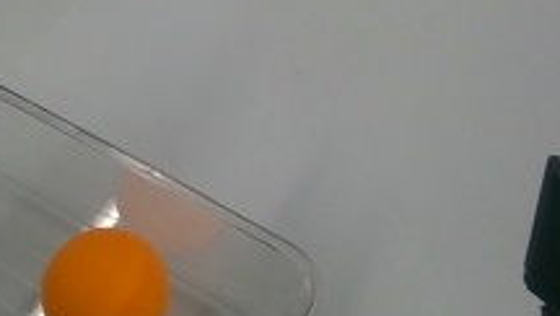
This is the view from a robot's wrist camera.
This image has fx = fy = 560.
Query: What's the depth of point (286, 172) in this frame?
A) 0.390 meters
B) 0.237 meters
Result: B) 0.237 meters
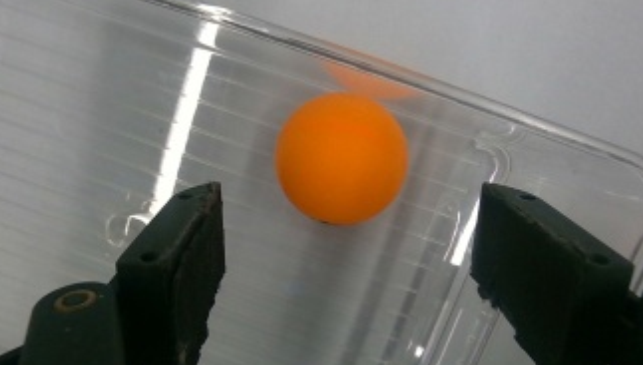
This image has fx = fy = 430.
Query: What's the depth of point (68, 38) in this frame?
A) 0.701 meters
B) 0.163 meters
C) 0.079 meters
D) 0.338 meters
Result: B) 0.163 meters
